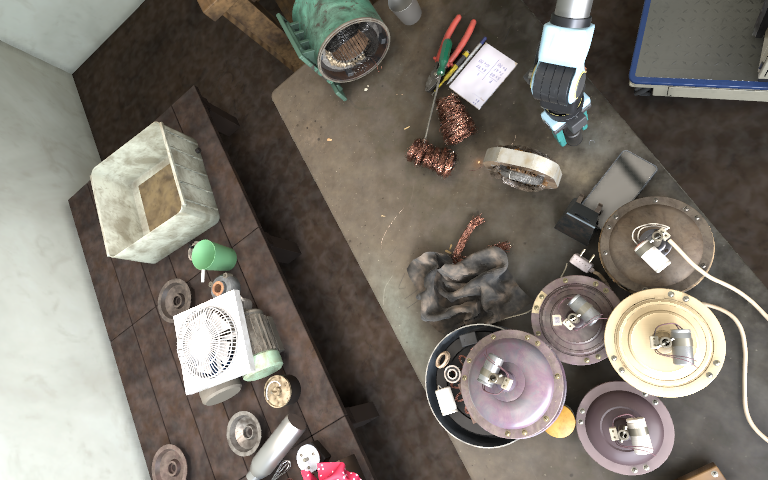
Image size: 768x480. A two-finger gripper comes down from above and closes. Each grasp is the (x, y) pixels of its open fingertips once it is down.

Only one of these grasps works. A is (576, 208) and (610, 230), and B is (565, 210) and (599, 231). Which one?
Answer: B

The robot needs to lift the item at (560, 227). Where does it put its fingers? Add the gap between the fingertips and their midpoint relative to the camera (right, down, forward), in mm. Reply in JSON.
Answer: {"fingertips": [[565, 208], [600, 231]], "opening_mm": 80, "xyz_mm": [390, -39, 1020]}

